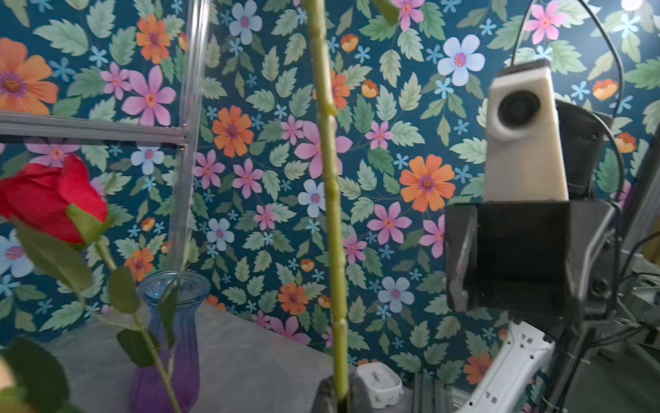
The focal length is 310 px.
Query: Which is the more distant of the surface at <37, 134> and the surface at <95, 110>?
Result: The surface at <95, 110>
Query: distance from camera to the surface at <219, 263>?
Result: 90.9 centimeters
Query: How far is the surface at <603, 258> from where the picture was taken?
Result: 16.4 centimeters
